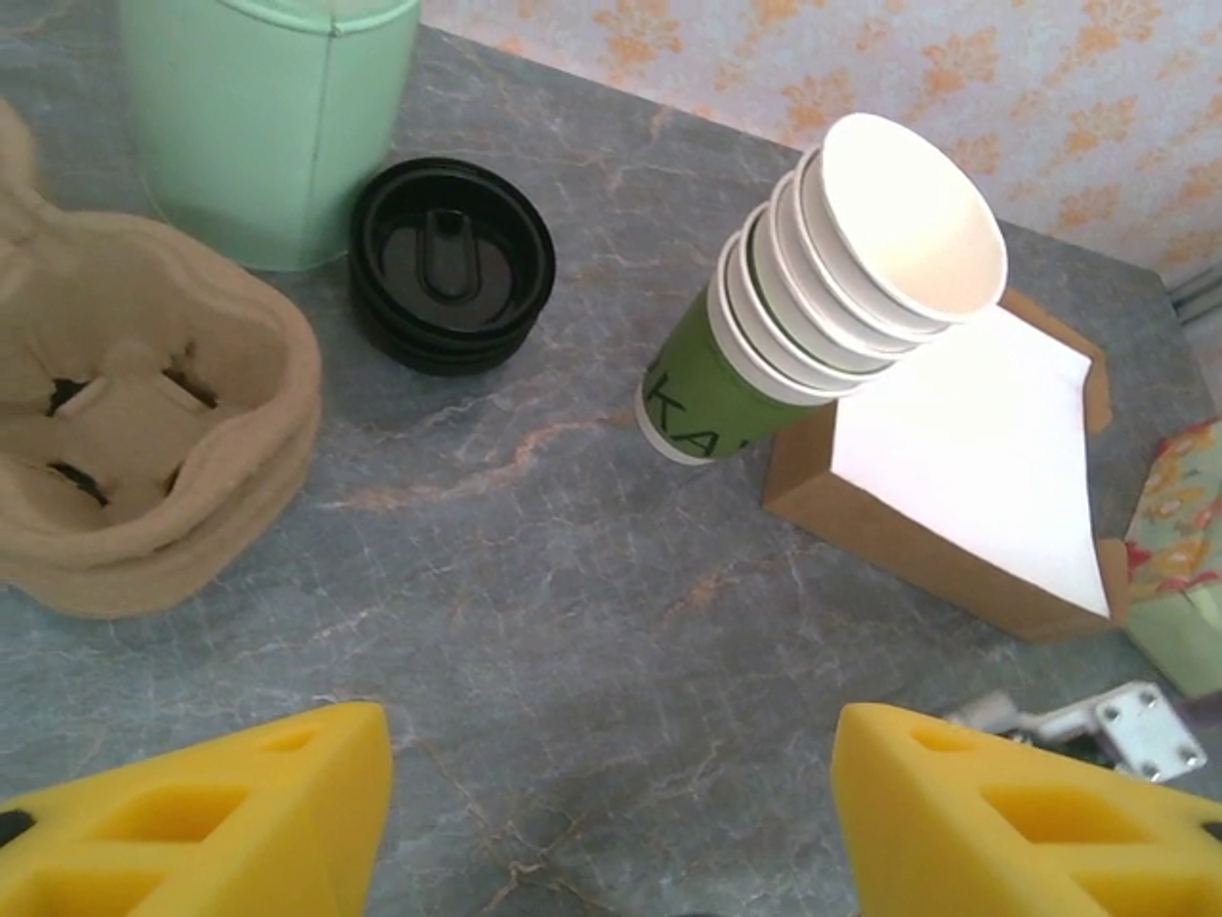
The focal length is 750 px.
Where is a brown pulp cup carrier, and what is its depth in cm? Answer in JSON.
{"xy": [163, 373], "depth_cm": 25.4}
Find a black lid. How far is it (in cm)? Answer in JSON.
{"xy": [451, 256], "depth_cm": 34.1}
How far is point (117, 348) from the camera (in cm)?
25.4
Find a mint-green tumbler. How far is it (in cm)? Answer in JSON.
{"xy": [264, 100], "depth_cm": 26.6}
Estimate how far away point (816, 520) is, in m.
0.407
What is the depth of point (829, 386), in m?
0.308
